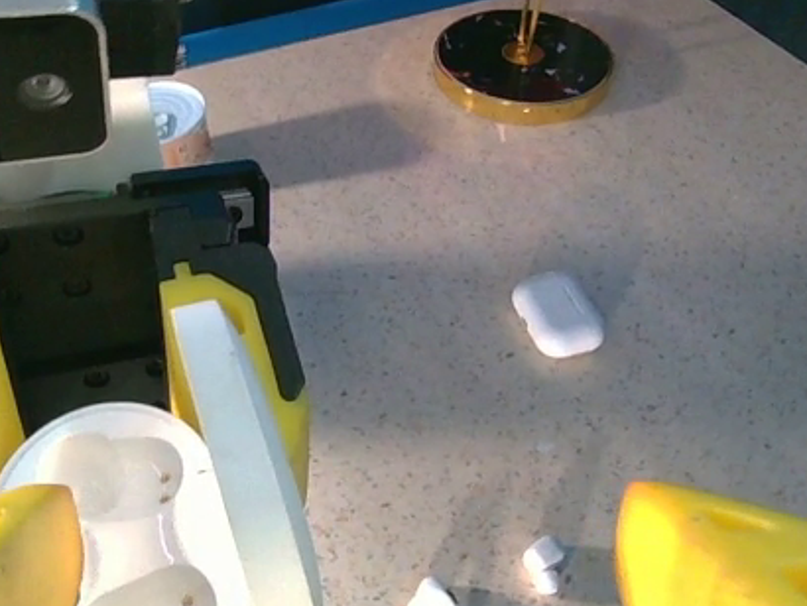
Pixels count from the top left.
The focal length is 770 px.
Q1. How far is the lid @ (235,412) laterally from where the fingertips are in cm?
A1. 1.7 centimeters to the left

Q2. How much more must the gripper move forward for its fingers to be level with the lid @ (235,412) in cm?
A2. roughly 2.5 centimeters

